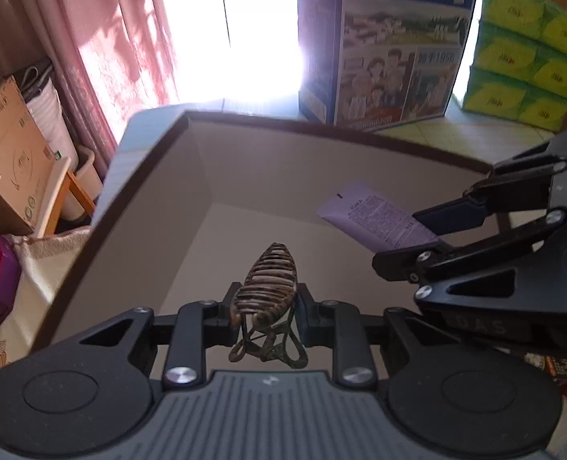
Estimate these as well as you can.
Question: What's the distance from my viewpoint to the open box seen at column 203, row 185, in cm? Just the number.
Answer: 27.8

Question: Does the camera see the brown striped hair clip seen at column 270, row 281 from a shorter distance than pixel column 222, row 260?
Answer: Yes

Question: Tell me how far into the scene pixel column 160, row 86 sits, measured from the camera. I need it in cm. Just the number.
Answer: 117.9

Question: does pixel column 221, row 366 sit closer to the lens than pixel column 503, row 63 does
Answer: Yes

